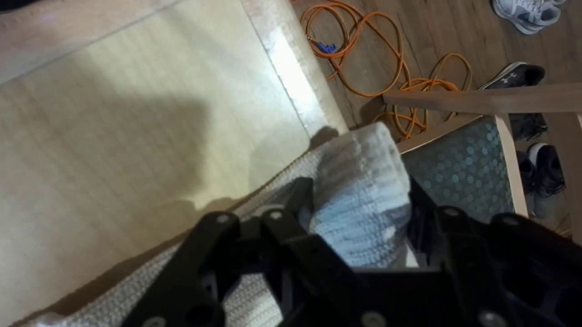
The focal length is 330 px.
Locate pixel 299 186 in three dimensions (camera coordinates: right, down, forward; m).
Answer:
(0.003, 0.010, 0.154)

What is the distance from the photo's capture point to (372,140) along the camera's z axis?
153 millimetres

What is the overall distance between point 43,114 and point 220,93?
6.8 cm

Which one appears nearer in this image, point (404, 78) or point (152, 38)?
point (152, 38)

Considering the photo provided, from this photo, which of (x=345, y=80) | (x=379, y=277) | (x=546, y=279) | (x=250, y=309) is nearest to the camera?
(x=379, y=277)

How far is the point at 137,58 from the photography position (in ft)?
0.444

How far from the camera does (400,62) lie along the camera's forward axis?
1.022 meters

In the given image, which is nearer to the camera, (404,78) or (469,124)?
(469,124)

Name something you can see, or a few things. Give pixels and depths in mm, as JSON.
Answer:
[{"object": "chair", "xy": [459, 168], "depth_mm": 596}, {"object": "towel", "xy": [359, 154], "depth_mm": 151}]

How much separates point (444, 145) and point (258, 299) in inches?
22.72

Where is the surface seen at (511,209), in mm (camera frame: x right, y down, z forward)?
(424, 87, 648)

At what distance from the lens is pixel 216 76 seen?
0.481 feet

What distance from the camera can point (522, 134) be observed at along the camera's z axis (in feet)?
3.760

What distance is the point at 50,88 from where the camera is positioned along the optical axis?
128mm

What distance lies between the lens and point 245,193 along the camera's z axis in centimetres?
16.1

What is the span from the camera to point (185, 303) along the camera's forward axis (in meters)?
0.083

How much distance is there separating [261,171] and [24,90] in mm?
98

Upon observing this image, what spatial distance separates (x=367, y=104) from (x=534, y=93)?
1.651 ft
